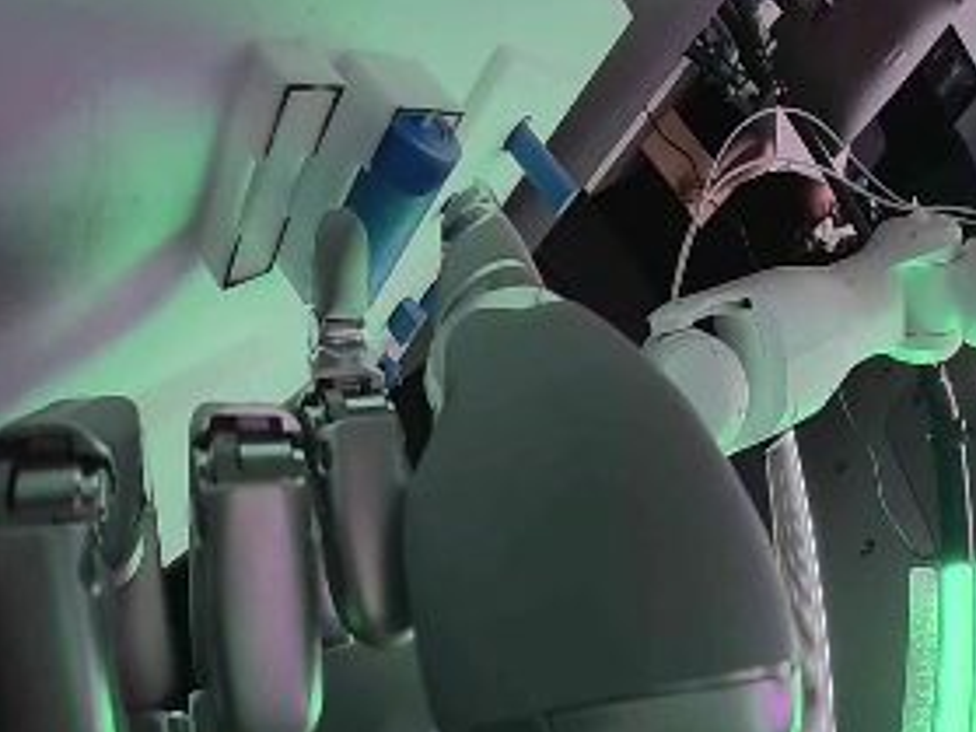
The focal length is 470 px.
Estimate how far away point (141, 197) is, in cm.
9.5
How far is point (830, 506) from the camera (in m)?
2.027
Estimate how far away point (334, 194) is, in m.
0.130
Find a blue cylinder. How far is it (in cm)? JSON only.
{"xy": [414, 155], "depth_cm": 12.4}
